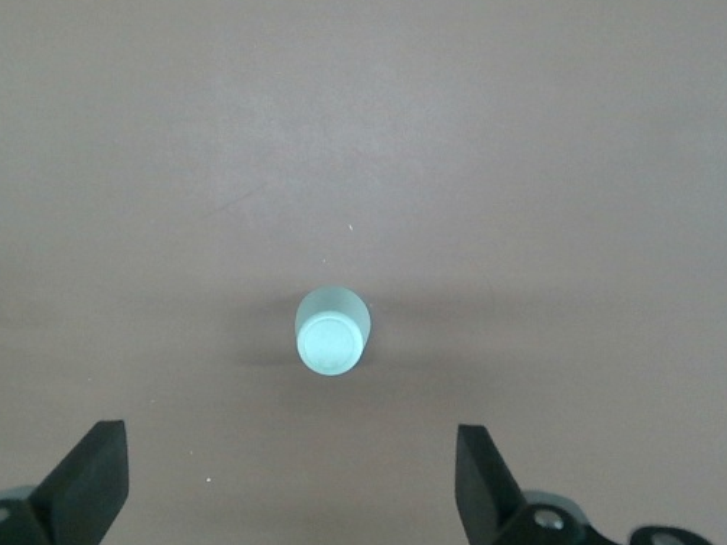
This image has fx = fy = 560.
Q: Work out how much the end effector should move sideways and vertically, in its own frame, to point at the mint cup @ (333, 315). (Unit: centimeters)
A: Right by 1.2 centimeters; down by 4.4 centimeters.
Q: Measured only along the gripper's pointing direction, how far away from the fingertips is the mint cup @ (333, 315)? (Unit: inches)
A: 12.0 inches.
